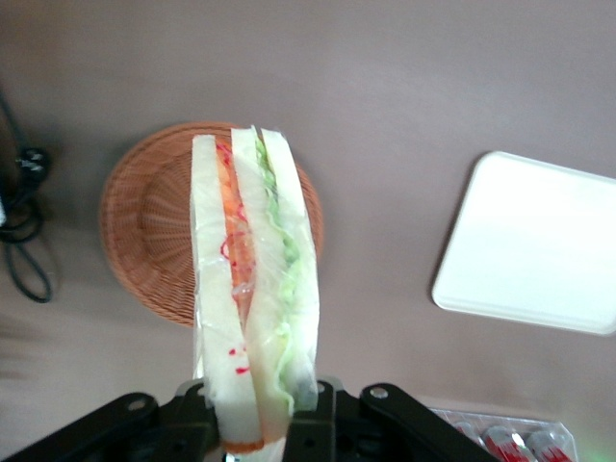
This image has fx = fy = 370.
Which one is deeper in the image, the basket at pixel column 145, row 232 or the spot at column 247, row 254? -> The basket at pixel column 145, row 232.
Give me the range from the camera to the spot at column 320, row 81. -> 19.9 in.
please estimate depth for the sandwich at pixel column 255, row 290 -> 5.2 in.
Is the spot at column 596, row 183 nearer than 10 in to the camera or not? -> Nope.
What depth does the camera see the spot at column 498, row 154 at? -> 21.9 in.
